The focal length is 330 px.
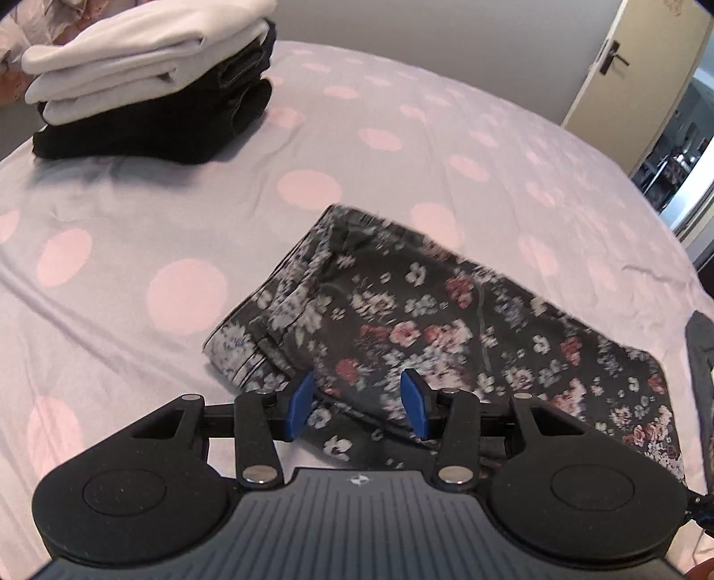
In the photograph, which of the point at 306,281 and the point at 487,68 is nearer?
the point at 306,281

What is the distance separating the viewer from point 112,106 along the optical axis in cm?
23.5

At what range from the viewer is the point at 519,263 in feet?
1.209

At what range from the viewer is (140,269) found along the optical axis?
0.785 ft

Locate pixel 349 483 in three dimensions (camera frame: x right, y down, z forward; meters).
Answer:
(-0.002, 0.037, 0.058)

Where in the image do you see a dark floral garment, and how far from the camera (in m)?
(424, 321), 0.255 m

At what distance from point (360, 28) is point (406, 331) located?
1.774 m

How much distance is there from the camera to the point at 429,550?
41 mm

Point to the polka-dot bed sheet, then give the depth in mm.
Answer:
(178, 222), 277 mm

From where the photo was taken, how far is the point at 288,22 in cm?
127.8

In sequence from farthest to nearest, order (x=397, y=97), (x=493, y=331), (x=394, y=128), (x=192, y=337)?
(x=397, y=97)
(x=394, y=128)
(x=493, y=331)
(x=192, y=337)

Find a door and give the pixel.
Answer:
(638,75)

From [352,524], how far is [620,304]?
1.722 feet

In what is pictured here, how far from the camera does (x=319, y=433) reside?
18.9cm

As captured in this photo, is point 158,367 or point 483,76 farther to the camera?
point 483,76

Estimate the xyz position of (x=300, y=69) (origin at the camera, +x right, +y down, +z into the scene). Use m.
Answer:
(-0.130, -0.503, 0.604)

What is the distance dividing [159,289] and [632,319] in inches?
23.52

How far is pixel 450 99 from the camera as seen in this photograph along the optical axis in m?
0.710

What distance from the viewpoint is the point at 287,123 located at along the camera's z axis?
428mm

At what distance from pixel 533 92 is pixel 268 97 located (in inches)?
70.22
